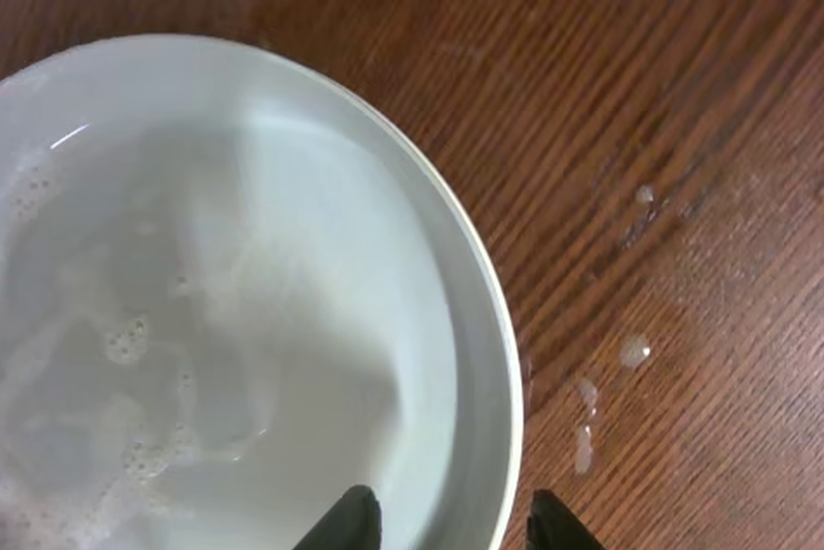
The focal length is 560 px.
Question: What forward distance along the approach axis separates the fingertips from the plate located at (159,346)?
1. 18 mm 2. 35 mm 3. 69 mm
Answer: 3.

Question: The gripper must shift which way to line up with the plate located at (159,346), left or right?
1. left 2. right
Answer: 1.

